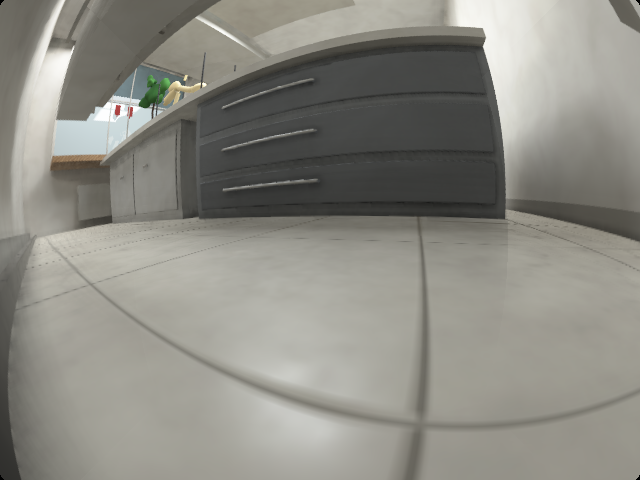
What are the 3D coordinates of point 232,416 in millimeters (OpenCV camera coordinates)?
(-38, 77, 80)

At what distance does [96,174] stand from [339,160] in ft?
12.098

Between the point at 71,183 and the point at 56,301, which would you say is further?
the point at 71,183

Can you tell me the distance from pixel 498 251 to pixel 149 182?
245.2cm

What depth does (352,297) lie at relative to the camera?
8.21 inches

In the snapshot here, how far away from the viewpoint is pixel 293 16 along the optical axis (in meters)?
2.439

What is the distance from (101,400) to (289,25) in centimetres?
441.4

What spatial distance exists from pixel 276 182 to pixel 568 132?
1487 mm

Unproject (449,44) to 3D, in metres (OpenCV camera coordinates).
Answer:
(0.595, -0.899, 0.723)

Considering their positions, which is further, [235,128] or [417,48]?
[235,128]

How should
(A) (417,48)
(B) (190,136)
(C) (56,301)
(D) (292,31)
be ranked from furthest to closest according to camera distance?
(D) (292,31) → (B) (190,136) → (A) (417,48) → (C) (56,301)

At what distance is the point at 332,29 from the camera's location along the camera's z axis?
113.37 inches

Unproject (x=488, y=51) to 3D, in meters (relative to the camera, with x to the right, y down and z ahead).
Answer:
(1.454, -1.626, 1.233)

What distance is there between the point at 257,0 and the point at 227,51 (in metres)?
1.227

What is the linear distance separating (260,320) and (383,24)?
4.457 metres

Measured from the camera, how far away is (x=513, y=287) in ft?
0.607

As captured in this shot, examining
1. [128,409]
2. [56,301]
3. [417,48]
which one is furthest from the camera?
[417,48]

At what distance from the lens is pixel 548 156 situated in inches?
32.20

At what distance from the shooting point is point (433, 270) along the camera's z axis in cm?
26.5

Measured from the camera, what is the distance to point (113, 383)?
81 millimetres

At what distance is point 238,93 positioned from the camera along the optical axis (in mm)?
1180

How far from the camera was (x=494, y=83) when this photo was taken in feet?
4.416
